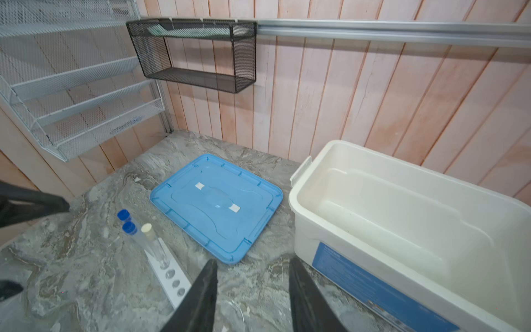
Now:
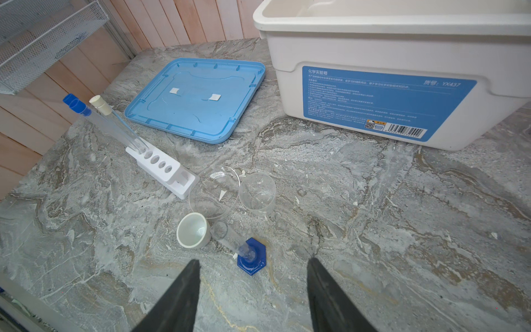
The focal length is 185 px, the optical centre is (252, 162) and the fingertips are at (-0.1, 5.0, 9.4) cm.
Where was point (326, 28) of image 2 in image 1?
[345, 241]
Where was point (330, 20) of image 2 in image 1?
[349, 238]
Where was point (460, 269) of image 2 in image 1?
out of view
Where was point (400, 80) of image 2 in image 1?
[399, 294]
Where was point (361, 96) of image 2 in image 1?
[365, 285]
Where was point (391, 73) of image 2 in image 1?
[392, 286]
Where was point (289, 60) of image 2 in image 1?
[310, 233]
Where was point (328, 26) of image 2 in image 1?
[347, 242]
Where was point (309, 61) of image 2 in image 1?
[326, 243]
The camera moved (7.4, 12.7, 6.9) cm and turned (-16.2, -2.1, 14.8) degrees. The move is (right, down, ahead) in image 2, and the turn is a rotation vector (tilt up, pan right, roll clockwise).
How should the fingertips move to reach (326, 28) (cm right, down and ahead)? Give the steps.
Same point in image 1: (345, 241)
Lens distortion: small, but non-square pixels can throw off triangulation
Depth ≈ 19.8 cm
Right of the camera ≈ 8.0 cm
Down from the camera ≈ -13.5 cm
From the fingertips = (right, down, depth) − fingertips = (8.0, -13.5, 19.8) − (-0.1, 5.0, 9.4) = (8.1, -18.5, 10.4) cm
Between the fingers? no
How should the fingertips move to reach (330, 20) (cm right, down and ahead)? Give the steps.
Same point in image 1: (349, 238)
Lens distortion: small, but non-square pixels can throw off triangulation
Depth ≈ 19.5 cm
Right of the camera ≈ 8.3 cm
Down from the camera ≈ -14.0 cm
From the fingertips = (right, down, depth) − fingertips = (8.3, -14.0, 19.5) − (-0.1, 5.0, 9.4) = (8.4, -19.0, 10.1) cm
Between the fingers? no
